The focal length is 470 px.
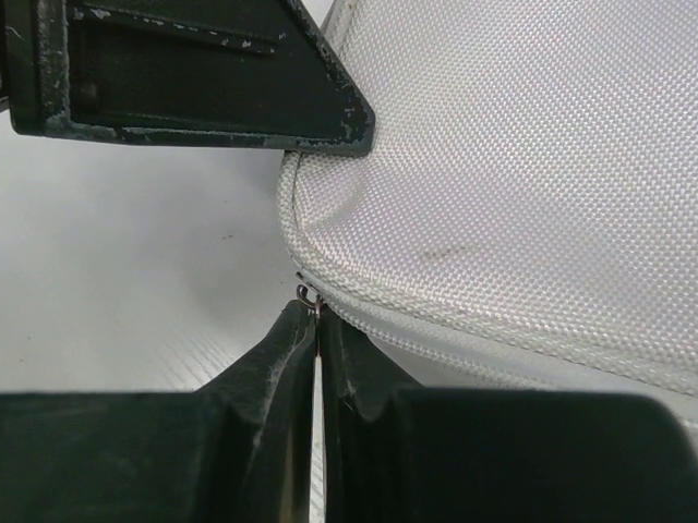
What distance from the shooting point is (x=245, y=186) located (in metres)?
0.23

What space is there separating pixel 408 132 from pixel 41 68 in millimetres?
86

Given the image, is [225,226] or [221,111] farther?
[225,226]

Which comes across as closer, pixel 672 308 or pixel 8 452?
pixel 8 452

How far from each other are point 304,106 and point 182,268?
0.13 metres

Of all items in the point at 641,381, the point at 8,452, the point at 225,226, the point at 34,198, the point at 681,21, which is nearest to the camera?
the point at 8,452

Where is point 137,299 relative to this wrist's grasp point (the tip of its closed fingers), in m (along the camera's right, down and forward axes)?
(-0.093, -0.001, 0.070)

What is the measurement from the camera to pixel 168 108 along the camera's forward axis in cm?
10.4

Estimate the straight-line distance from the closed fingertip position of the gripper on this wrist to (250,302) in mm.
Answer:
70

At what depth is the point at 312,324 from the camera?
4.79 inches

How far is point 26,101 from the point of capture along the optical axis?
8.9 centimetres

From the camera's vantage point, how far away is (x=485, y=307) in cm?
10.1

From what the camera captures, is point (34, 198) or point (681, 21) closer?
point (681, 21)

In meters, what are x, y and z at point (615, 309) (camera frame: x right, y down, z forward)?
(0.055, 0.010, 0.098)

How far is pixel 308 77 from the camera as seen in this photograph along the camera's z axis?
11.7cm

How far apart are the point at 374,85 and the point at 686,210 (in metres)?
0.08

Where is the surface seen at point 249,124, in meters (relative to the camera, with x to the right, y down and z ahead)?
(-0.024, -0.033, 0.114)

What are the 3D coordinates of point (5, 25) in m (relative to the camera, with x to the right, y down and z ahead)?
(-0.066, -0.045, 0.085)

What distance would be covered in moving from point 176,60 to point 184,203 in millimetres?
135

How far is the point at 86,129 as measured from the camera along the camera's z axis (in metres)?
0.10

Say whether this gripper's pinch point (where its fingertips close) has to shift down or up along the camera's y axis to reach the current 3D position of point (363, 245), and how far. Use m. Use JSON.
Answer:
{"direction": "up", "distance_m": 0.023}

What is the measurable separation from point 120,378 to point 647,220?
0.21m

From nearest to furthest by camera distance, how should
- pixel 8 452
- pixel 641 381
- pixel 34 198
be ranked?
1. pixel 8 452
2. pixel 641 381
3. pixel 34 198

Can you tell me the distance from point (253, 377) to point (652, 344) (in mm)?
78

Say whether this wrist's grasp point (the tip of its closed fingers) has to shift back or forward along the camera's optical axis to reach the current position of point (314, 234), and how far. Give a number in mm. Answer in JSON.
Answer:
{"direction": "back", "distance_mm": 33}

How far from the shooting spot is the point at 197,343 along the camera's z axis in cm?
20.8

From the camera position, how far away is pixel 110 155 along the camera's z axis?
244 millimetres
